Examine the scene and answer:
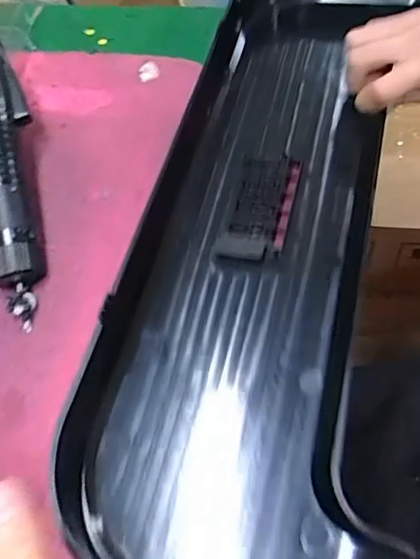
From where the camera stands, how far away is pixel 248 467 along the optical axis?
1.031ft

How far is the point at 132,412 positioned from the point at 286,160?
20.3cm

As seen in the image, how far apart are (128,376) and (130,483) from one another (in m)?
0.058

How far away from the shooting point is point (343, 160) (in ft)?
1.335

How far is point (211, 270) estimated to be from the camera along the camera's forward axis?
370mm

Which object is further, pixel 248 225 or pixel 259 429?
pixel 248 225

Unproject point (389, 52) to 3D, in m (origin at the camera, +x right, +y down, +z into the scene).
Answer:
(0.127, -0.161, 0.384)

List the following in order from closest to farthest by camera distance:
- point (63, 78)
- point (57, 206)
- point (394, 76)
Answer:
point (394, 76), point (57, 206), point (63, 78)

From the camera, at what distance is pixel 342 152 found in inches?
16.10

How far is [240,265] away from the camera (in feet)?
1.213

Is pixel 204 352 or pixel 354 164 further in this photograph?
pixel 354 164

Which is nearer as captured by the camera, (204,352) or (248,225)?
(204,352)

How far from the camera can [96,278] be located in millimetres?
383

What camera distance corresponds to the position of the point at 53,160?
17.26 inches

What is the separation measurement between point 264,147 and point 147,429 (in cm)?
21.3

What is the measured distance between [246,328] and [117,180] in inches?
6.22

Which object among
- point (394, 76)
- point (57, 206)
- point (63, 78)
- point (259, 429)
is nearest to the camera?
point (259, 429)

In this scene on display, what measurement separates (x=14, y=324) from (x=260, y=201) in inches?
7.17

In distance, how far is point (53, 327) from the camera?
0.370 meters

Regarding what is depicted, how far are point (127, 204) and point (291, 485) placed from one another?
0.717 ft

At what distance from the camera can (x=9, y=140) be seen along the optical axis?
0.397 meters

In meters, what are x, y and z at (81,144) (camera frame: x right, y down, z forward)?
(-0.101, -0.108, 0.445)

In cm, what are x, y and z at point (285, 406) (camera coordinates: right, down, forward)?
(4.3, 7.0, 32.7)
